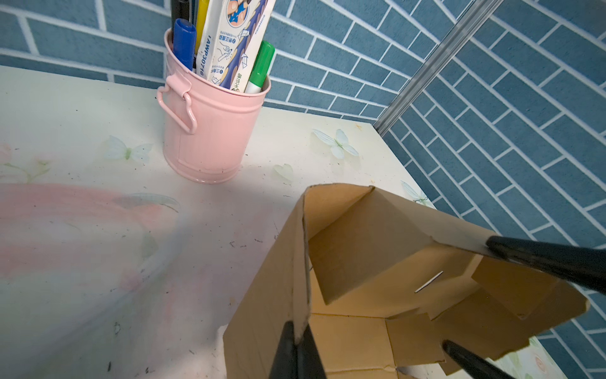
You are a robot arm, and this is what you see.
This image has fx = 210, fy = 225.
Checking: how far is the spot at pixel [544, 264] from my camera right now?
9.8 centimeters
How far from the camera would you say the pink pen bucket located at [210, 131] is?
20.8 centimeters
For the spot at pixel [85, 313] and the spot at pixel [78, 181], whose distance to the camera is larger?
the spot at pixel [78, 181]
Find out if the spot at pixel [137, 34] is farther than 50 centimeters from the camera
no
